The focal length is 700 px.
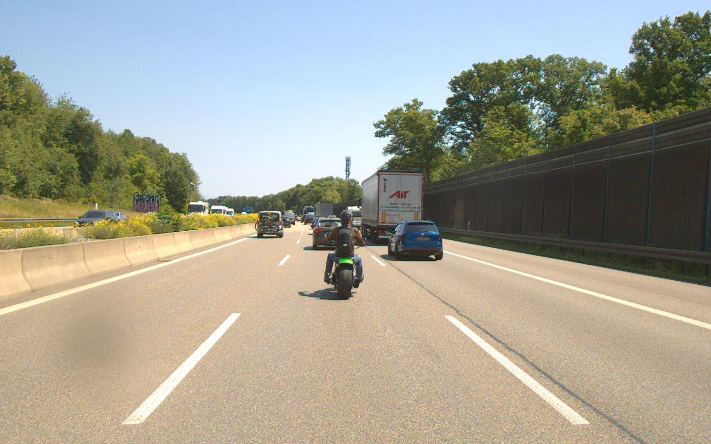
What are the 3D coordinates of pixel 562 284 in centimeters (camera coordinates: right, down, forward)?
(499, 143, 1697)

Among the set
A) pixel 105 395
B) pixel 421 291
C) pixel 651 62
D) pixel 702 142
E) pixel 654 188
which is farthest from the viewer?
pixel 651 62

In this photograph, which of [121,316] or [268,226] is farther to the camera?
[268,226]

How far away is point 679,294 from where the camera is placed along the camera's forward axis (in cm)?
1472

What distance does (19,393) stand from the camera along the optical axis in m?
6.04

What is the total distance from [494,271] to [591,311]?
8.66 metres

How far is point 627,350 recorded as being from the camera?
27.9 feet

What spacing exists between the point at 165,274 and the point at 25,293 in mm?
5453

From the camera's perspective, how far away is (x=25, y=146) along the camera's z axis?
3131 inches

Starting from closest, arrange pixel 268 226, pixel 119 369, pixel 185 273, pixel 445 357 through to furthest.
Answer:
1. pixel 119 369
2. pixel 445 357
3. pixel 185 273
4. pixel 268 226

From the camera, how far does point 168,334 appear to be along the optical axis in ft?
30.2

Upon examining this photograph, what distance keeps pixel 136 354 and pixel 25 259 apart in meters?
7.18

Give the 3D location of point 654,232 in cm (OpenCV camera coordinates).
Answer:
(1073, 36, 2531)

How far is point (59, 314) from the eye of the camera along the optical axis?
10.9 meters

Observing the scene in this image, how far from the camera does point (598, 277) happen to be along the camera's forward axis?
61.7ft

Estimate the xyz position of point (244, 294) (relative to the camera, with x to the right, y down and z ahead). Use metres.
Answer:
(-2.18, 1.37, 13.87)

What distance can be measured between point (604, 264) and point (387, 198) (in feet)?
54.7

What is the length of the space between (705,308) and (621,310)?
169 centimetres

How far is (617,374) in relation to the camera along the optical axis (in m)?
7.10

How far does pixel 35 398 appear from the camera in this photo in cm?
583

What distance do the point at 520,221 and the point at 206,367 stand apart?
36.7m

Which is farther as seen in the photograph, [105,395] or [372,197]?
[372,197]
